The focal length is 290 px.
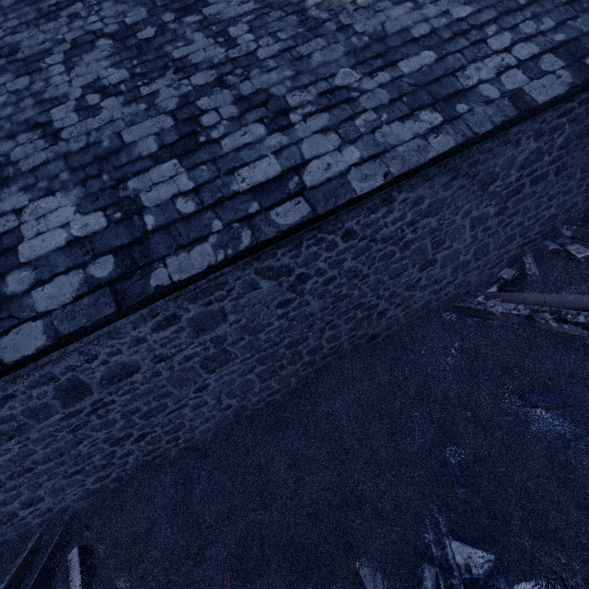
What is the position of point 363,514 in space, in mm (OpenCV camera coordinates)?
(720, 2315, 3094)

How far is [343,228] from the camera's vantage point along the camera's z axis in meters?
3.77

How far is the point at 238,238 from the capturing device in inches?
128

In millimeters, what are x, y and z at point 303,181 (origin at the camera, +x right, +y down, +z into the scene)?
(102, -1319, 3445)

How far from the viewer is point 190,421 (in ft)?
14.2

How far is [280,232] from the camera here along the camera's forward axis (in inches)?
130

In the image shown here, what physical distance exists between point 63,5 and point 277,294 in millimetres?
5178

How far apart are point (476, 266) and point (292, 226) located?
3488 millimetres

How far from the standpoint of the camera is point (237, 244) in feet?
10.6

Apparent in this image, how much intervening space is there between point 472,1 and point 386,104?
2256 millimetres

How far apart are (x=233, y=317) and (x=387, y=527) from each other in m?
2.76

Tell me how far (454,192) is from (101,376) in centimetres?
518

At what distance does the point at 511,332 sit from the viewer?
13.7ft

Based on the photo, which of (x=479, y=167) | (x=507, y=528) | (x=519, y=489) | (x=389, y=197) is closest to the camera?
(x=507, y=528)

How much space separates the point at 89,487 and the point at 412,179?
20.4 ft

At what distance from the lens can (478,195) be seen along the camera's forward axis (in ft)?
14.0

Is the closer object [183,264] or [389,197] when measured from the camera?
[183,264]

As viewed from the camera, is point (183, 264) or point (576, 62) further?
point (576, 62)

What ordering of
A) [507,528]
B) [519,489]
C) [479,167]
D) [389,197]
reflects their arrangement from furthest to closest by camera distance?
[479,167], [389,197], [519,489], [507,528]

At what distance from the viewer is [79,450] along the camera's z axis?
3.91m

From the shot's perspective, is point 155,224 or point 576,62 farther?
point 576,62

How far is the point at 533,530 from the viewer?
2.71 m

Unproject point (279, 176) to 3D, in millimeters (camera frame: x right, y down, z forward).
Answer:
(-179, -1397, 3479)
